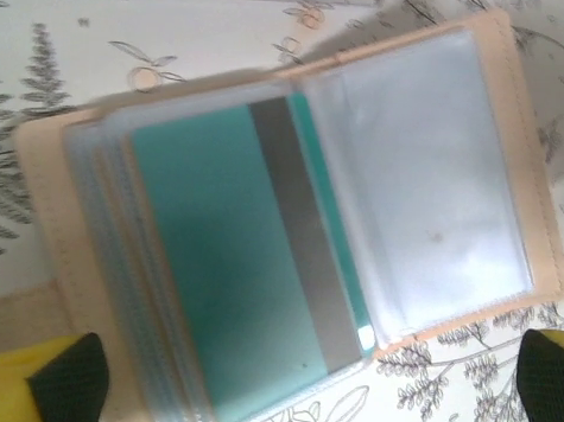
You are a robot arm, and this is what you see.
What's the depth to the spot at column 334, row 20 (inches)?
6.5 inches.
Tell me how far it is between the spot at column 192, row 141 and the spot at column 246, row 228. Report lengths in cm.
2.9 centimeters or so.
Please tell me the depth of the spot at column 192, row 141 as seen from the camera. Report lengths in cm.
Somewhere near 13.1 centimeters.
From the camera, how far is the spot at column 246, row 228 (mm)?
135 millimeters.
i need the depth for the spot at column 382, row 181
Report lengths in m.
0.149 meters or so.
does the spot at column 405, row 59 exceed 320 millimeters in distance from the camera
No.
